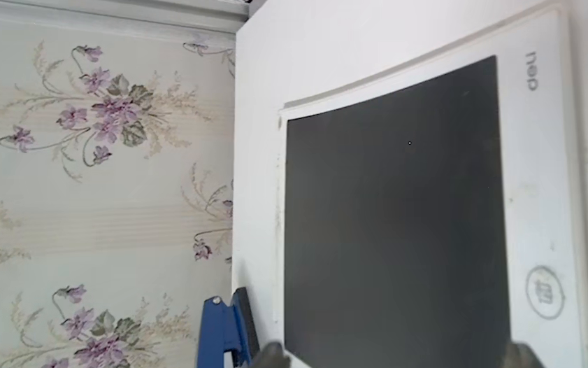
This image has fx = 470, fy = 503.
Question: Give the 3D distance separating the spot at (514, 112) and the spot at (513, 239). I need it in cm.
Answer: 3.8 cm.

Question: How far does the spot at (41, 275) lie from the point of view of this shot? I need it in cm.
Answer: 49.2 cm.

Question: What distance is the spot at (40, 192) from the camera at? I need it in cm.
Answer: 48.8 cm.

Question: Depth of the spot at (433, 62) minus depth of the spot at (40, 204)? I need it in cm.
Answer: -30.8 cm.

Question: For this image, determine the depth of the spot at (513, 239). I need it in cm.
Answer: 14.4 cm.

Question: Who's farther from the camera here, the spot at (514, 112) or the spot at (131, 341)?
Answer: The spot at (131, 341).

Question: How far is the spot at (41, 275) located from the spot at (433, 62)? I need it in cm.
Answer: 43.1 cm.

